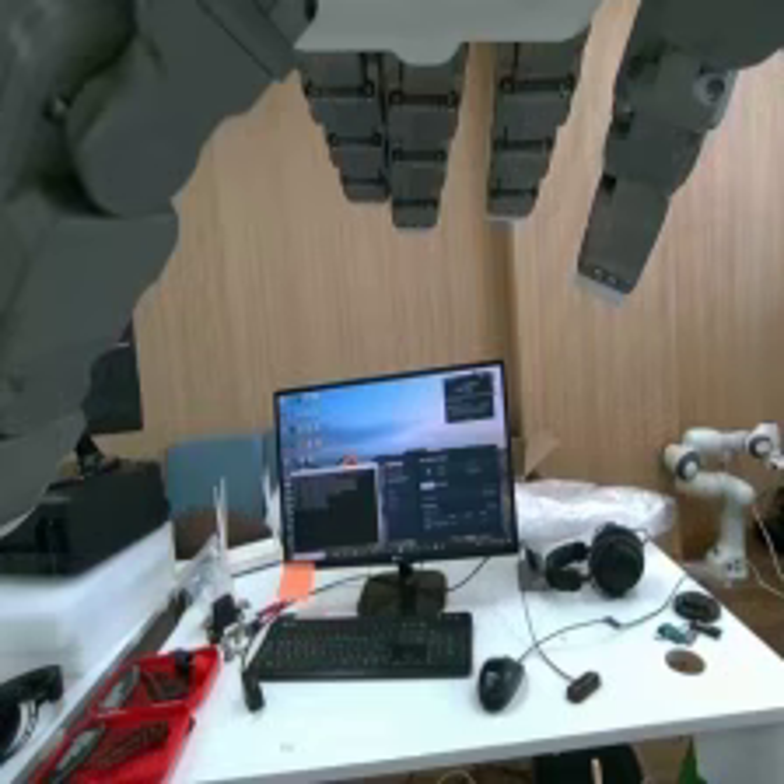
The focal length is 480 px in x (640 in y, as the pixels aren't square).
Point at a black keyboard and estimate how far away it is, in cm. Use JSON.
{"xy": [442, 645], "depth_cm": 92.3}
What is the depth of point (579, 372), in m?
2.56
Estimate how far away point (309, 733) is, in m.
0.79
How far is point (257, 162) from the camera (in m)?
2.76
